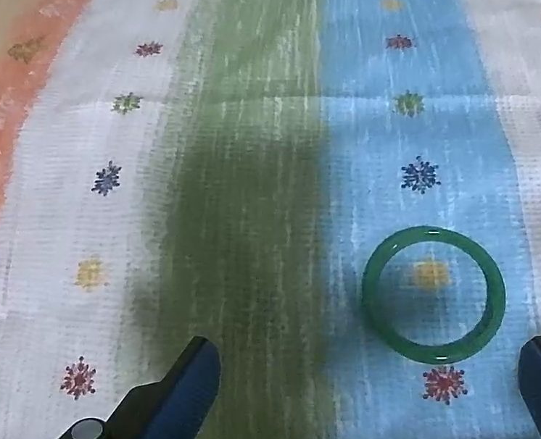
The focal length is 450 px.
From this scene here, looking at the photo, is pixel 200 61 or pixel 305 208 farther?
pixel 200 61

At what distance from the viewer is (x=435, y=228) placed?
229mm

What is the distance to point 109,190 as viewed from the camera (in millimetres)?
259

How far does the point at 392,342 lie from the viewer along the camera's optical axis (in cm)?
20.4

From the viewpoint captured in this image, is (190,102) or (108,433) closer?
(108,433)

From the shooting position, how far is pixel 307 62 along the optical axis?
0.962ft

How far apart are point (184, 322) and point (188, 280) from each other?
2.2 centimetres

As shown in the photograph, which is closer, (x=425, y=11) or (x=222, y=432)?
(x=222, y=432)

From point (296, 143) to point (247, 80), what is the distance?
0.064 meters

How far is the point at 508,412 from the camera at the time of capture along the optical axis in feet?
0.591

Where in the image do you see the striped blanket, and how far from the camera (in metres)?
(252, 113), 0.276 metres

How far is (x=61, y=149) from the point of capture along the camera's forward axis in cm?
27.9

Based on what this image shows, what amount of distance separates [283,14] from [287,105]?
0.095 meters

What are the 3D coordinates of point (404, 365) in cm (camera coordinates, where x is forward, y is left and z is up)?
(19.9, -6.2, -7.1)

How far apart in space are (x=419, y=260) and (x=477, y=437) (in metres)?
0.097

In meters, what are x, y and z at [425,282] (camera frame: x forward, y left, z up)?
(0.217, -0.079, -0.032)

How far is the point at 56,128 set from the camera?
0.288 metres

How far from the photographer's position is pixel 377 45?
29.5 cm
